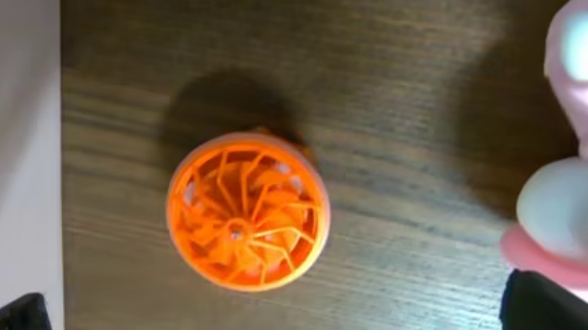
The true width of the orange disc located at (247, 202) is 5.2 centimetres.
